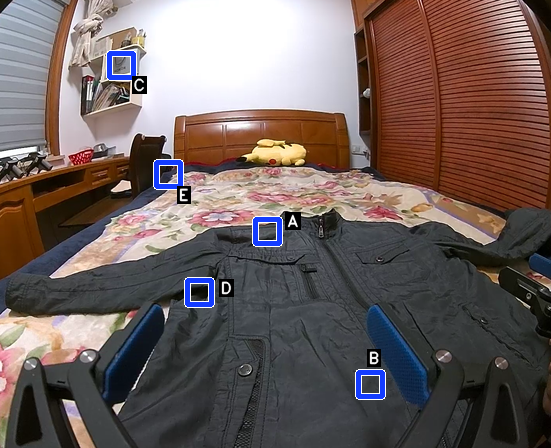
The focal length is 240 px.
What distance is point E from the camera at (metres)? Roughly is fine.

approximately 1.5 m

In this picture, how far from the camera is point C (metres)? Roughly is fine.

approximately 1.4 m

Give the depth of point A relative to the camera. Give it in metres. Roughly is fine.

approximately 0.6 m

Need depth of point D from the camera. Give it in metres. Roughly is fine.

approximately 0.3 m

